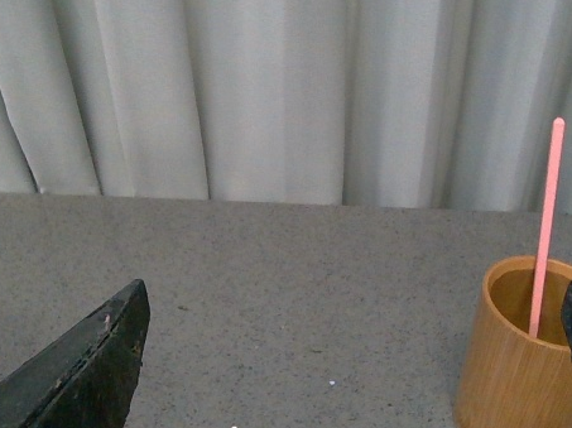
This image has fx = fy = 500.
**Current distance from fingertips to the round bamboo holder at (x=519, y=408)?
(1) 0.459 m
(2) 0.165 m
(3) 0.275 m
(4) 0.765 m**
(3) 0.275 m

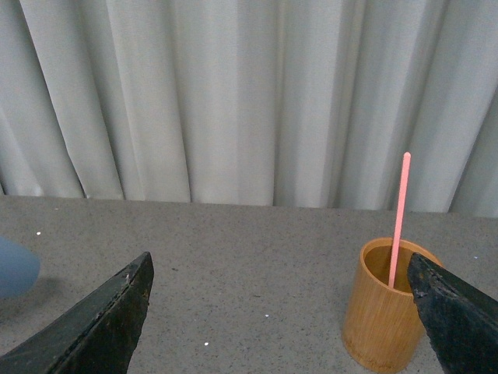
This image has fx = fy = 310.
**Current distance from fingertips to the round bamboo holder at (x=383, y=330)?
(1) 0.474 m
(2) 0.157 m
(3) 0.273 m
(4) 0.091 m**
(3) 0.273 m

